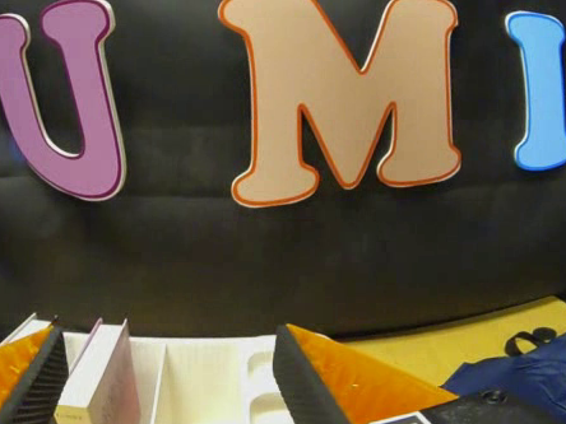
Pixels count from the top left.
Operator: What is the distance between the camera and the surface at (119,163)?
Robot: 0.466m
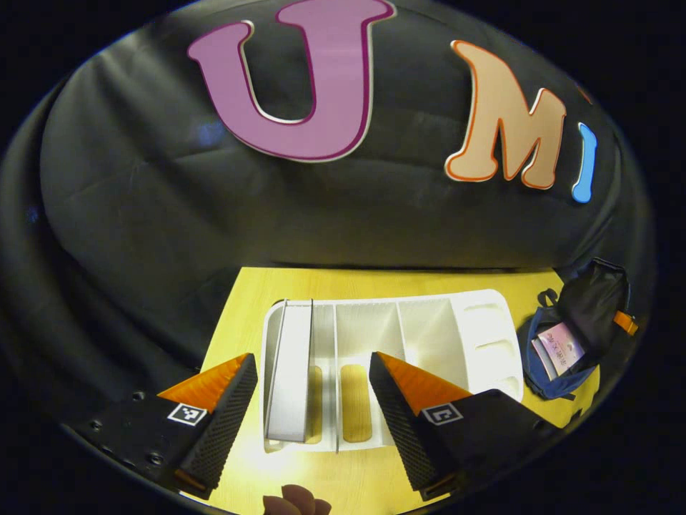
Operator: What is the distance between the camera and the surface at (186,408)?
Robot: 0.054m
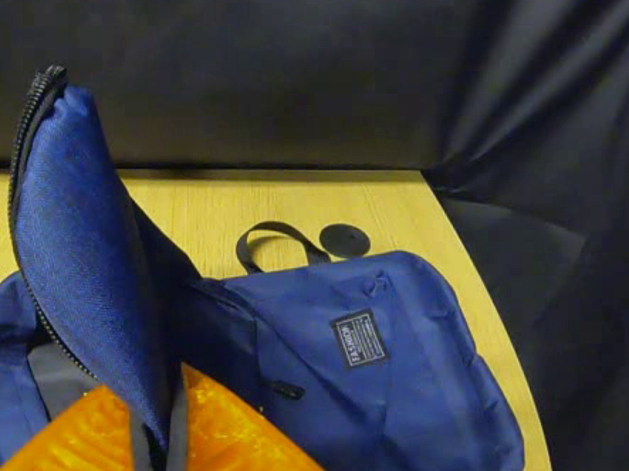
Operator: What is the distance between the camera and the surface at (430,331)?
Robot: 0.327m
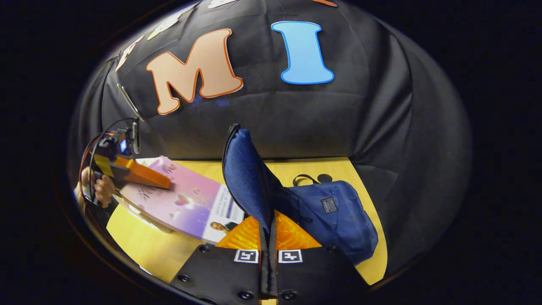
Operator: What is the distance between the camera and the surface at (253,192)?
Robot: 0.109m
